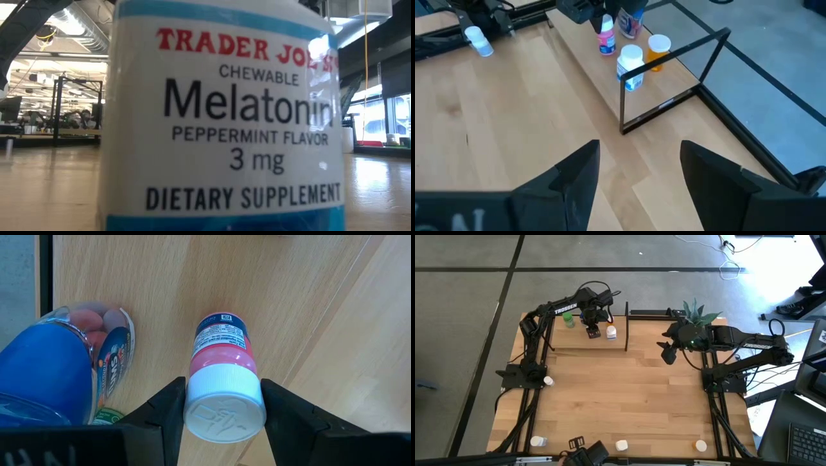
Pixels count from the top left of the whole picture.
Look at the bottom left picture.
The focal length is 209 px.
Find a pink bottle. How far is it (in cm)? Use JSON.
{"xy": [223, 389], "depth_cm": 8.5}
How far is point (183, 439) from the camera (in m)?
0.211
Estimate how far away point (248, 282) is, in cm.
14.7
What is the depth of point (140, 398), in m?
0.189
